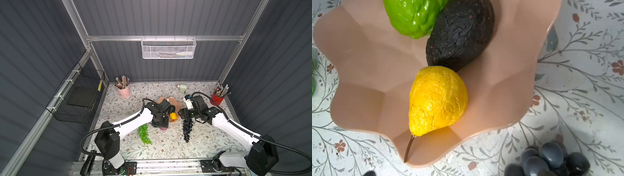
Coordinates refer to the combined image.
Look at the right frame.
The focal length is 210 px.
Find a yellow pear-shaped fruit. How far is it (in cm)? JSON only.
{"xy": [436, 101], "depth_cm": 18.1}
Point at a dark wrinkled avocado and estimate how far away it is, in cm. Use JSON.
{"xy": [461, 31], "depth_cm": 20.0}
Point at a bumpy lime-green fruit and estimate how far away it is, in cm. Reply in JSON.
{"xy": [415, 2], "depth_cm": 20.6}
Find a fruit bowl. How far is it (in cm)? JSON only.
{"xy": [365, 62], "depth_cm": 24.8}
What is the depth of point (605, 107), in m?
0.209
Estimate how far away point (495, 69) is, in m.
0.220
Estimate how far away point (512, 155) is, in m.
0.223
